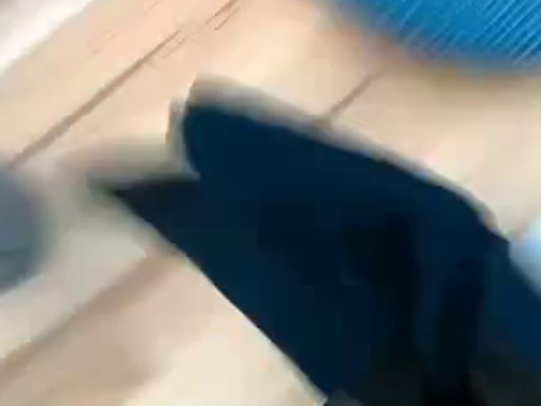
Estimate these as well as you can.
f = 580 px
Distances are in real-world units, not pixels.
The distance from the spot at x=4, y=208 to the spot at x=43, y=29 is 10.2 cm.
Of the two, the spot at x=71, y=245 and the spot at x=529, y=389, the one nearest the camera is the spot at x=529, y=389.
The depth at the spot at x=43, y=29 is 34.5 cm.
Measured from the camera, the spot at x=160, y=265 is 30.1 cm away.
